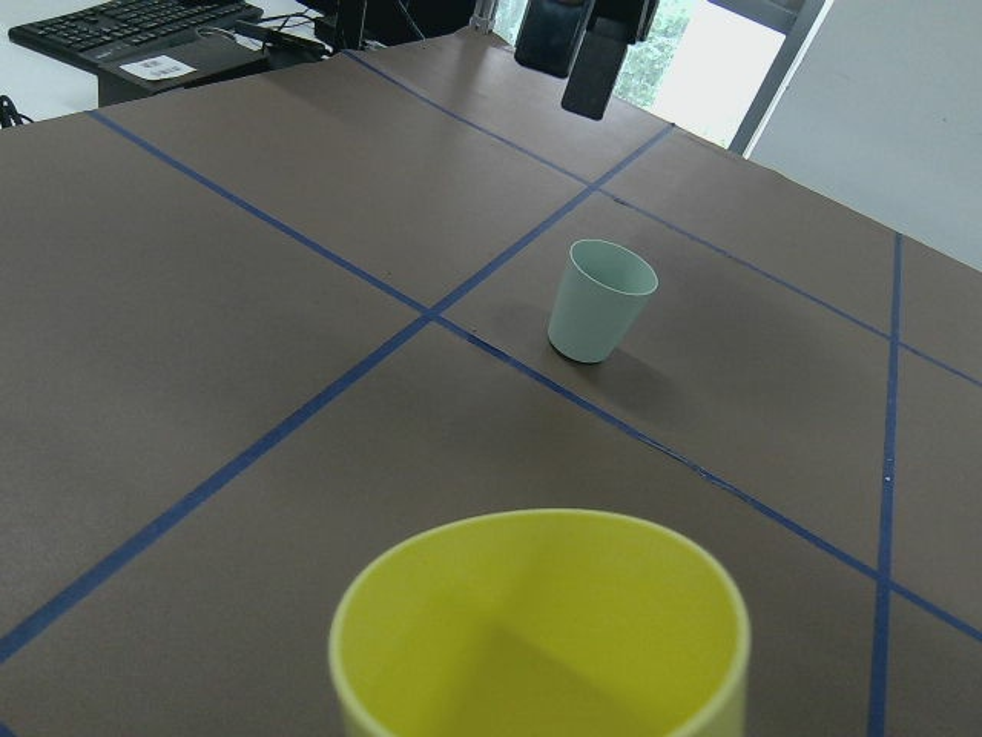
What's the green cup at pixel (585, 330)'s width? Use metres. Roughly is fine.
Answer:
Around 0.07 m across.
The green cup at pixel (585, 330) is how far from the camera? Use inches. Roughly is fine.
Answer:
Its depth is about 23 in.
